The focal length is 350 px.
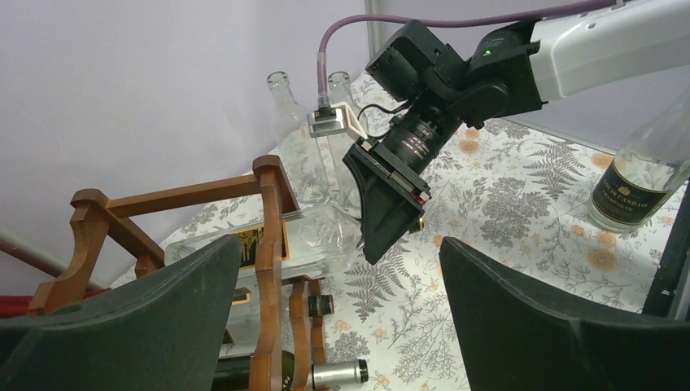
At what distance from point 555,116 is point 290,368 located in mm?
691

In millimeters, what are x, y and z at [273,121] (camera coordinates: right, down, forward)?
(-114, -120, 545)

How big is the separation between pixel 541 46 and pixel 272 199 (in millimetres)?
278

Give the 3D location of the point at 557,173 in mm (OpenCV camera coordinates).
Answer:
(388, -46, 638)

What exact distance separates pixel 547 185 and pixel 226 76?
0.614m

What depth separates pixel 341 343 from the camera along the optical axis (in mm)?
504

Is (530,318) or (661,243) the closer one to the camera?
(530,318)

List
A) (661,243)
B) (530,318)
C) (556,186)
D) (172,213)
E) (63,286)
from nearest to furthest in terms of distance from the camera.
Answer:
(530,318), (63,286), (661,243), (556,186), (172,213)

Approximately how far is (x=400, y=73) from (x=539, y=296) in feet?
1.007

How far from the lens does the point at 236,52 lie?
24.82 inches

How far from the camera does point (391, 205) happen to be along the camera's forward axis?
36.8 centimetres

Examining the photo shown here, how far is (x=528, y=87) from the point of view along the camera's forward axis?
0.994 feet

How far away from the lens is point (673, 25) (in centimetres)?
23.6

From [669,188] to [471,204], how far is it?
26.4cm

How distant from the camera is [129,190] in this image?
58.2cm

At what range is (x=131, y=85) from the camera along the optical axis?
51.8cm

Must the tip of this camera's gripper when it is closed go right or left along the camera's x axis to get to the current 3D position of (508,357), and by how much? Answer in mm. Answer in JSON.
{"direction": "right", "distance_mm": 44}

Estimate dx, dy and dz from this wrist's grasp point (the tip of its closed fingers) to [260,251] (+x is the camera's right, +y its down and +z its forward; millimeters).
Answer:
(-74, 28, 162)

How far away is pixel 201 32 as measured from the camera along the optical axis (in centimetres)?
56.6

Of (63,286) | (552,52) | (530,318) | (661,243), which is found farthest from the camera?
(661,243)

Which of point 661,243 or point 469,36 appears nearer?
point 661,243

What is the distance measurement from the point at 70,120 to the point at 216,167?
25.8 centimetres

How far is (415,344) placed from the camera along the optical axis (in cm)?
48.8

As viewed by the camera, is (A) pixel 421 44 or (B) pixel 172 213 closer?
(A) pixel 421 44

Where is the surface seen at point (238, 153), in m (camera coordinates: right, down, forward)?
(-0.226, -0.095, 0.732)

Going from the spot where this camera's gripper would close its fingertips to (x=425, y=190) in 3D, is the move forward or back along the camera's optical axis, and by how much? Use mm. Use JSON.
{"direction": "forward", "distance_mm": 212}

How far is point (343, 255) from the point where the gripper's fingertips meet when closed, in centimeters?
22.1
